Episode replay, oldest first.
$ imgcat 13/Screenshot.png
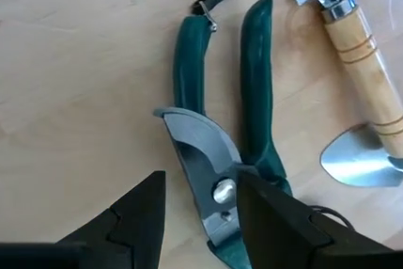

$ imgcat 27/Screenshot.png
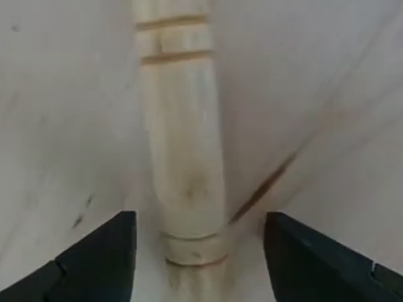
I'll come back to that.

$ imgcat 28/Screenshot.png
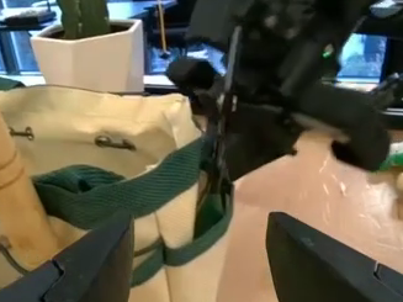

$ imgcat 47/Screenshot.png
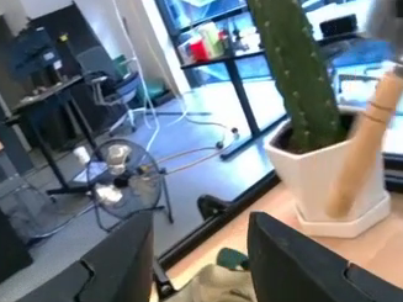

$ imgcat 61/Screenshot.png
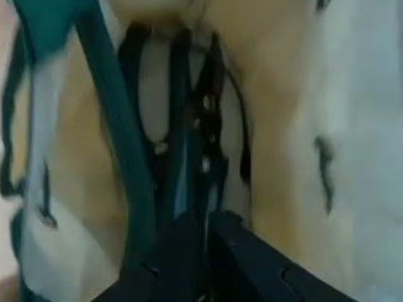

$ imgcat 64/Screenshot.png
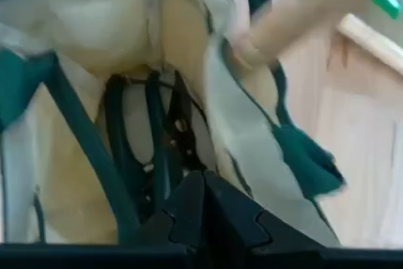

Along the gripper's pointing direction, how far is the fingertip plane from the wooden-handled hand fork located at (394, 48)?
0.178 m.
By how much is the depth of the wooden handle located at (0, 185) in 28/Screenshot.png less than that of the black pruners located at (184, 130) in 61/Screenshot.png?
0.116 m.
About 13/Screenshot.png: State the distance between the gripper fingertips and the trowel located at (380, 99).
0.134 m.
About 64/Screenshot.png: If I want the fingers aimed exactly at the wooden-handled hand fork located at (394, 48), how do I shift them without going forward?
Right: 0.186 m / up: 0.033 m.
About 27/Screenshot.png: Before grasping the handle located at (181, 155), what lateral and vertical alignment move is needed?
Left: 0.005 m / up: 0.022 m.
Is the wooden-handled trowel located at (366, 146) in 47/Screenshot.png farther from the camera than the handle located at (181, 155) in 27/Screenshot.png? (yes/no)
Yes.
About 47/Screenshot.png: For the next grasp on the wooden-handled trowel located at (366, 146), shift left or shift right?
Right.
